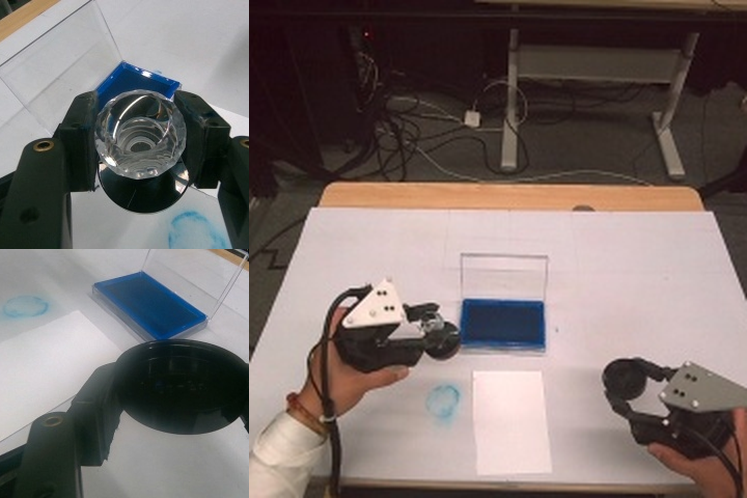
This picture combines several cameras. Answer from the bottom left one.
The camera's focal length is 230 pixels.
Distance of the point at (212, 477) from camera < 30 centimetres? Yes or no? yes
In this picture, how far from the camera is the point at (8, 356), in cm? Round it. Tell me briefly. The point at (8, 356) lies at roughly 24 centimetres from the camera.
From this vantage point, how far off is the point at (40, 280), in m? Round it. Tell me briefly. The range from the camera to the point at (40, 280) is 0.33 metres.
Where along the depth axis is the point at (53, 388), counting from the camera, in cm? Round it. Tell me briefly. The depth of the point at (53, 388) is 22 centimetres.
